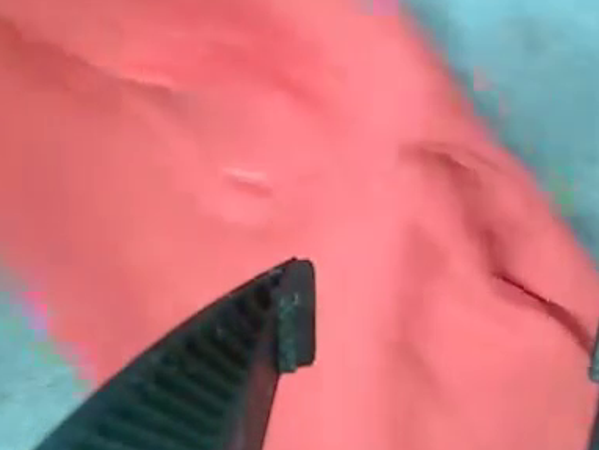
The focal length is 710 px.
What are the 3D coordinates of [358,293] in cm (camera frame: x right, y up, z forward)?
(1.7, -2.0, 20.7)

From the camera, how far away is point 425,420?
0.755ft

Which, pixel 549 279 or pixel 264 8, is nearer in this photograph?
pixel 264 8

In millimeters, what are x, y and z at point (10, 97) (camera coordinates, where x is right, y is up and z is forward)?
(-74, 33, 189)

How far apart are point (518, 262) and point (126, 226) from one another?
0.364ft

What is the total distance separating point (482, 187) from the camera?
185mm

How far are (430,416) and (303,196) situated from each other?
8.7 centimetres

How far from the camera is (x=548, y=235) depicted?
0.192m

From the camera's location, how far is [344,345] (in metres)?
0.218

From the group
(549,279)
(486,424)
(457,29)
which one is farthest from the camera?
(486,424)

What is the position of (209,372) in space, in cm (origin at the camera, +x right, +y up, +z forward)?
(-1.2, -2.0, 10.3)

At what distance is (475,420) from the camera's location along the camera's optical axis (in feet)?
0.749

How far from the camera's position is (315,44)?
0.565 feet

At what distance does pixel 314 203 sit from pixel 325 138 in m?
0.019

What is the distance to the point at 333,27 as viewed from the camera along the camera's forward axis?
17.0cm

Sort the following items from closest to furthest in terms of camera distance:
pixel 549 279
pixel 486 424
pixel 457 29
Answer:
pixel 457 29 → pixel 549 279 → pixel 486 424

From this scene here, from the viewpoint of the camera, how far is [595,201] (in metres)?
0.187

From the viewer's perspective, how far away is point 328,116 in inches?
7.13

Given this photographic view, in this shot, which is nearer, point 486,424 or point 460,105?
point 460,105

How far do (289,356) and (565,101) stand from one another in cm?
10.3

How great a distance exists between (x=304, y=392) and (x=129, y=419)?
14.1cm

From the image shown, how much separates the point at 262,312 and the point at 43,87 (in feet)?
0.344

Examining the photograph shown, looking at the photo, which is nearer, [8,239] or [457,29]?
[457,29]
